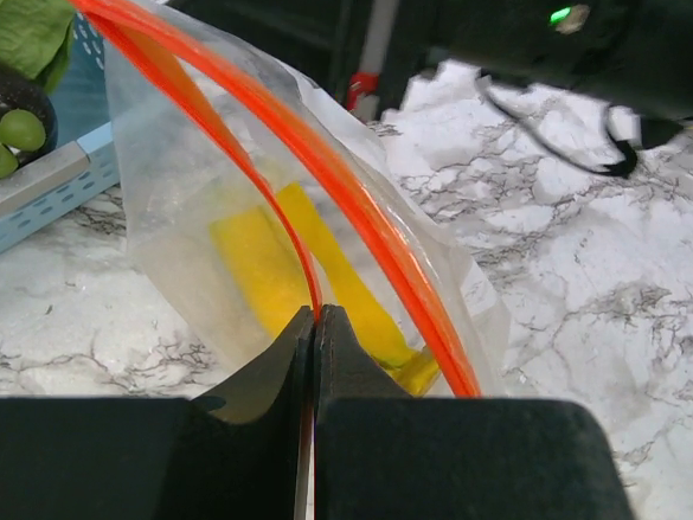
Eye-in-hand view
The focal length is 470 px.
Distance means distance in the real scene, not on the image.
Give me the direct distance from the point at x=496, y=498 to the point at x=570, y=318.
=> 42.6 cm
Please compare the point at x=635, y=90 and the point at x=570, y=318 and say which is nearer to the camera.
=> The point at x=635, y=90
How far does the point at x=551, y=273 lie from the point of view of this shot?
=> 41.8 cm
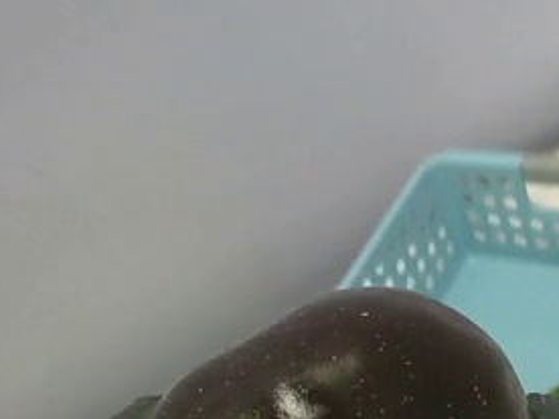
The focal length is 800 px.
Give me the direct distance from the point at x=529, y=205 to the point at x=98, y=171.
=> 26.4 cm
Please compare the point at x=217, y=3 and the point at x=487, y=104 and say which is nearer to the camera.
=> The point at x=217, y=3
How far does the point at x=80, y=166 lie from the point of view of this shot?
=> 50.6 cm
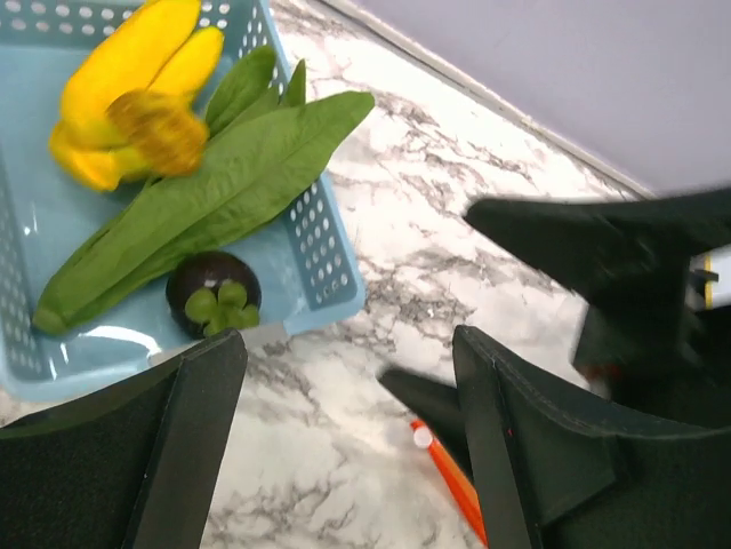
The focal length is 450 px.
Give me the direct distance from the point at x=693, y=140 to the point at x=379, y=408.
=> 58.2 cm
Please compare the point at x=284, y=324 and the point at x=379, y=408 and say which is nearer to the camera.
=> The point at x=284, y=324
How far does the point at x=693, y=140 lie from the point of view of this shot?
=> 61.3 cm
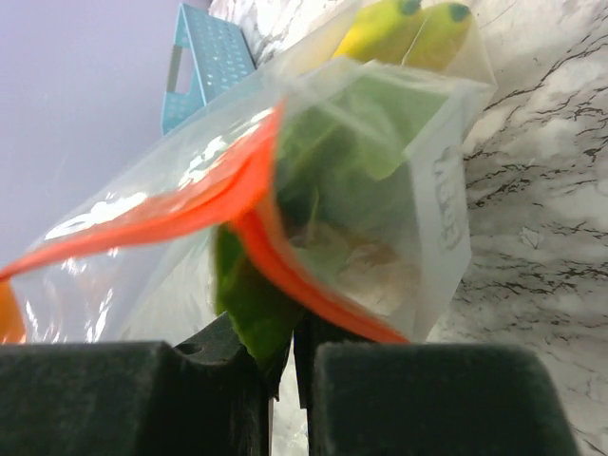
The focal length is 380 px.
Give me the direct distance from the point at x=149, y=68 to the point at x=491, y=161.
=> 67.9 cm
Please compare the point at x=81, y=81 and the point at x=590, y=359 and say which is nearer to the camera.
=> The point at x=590, y=359
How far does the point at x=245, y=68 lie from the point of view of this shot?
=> 46.4 cm
